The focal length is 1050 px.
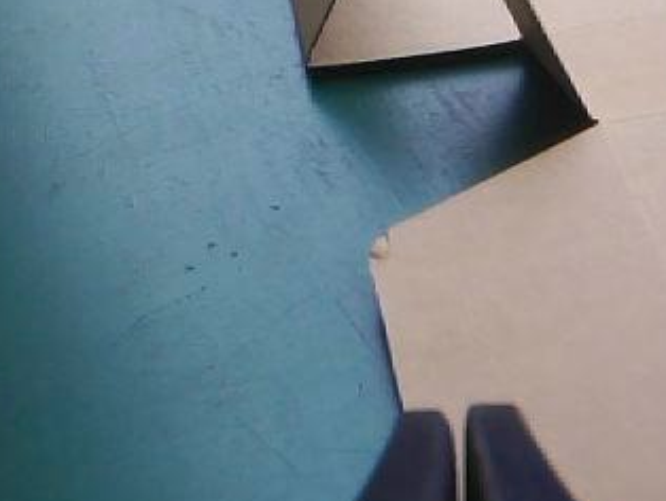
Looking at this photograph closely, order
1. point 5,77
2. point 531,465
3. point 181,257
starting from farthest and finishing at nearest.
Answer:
point 5,77 → point 181,257 → point 531,465

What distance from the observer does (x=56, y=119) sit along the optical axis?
0.474m

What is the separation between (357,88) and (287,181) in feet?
0.230

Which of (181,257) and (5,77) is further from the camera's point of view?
(5,77)

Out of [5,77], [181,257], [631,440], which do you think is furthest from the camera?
[5,77]

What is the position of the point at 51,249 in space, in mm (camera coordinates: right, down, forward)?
(-105, -1, 410)

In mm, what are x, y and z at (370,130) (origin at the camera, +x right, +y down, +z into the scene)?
(16, -52, 449)

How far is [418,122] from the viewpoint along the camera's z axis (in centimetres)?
45.0

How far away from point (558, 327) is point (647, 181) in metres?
0.089

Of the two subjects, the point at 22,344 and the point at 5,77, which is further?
the point at 5,77

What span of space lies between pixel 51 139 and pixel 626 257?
24.8cm

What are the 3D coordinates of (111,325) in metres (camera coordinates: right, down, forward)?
(-0.076, 0.026, 0.377)

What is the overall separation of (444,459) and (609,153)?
13.37 inches

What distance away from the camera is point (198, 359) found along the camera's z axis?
0.361 m

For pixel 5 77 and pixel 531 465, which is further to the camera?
pixel 5 77

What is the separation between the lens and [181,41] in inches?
20.24

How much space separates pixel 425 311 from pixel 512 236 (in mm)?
50

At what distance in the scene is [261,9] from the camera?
1.747ft

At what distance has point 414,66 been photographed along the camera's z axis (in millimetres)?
482

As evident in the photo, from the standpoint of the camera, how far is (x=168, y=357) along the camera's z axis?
1.191 ft

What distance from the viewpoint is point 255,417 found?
340mm

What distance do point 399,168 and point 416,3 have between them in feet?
0.441

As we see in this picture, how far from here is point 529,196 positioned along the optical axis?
407 millimetres
